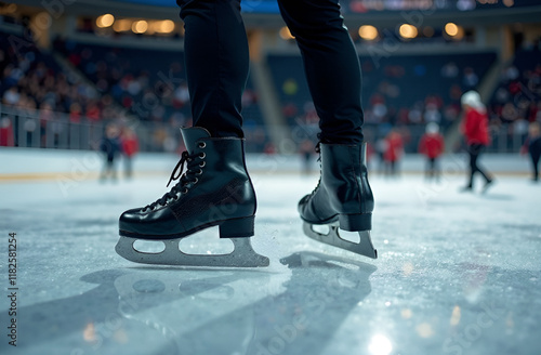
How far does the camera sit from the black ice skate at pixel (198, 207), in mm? The depth is 1464 mm.
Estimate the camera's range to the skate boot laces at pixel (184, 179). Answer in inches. Looks like 58.0 in.
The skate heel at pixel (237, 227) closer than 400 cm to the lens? Yes.
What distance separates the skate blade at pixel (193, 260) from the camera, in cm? Its depth is about 146.5 cm.
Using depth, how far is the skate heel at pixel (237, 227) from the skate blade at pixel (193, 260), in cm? Around 10.9 cm.
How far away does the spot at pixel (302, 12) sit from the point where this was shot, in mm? Somewhere near 1577 mm.
